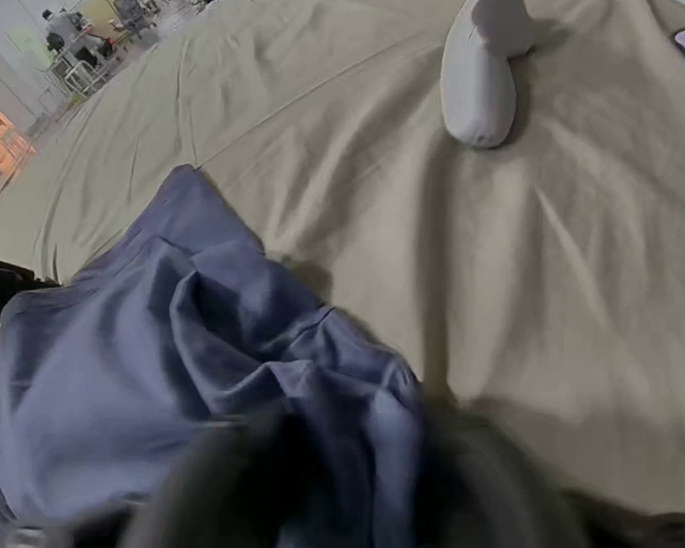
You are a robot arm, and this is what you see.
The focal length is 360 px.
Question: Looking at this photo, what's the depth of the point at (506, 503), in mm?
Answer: 61 mm

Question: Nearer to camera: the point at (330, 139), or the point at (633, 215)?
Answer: the point at (633, 215)

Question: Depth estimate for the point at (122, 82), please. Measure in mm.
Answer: 599 mm

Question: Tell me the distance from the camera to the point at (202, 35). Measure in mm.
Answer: 495 mm

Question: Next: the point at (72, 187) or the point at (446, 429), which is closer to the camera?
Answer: the point at (446, 429)

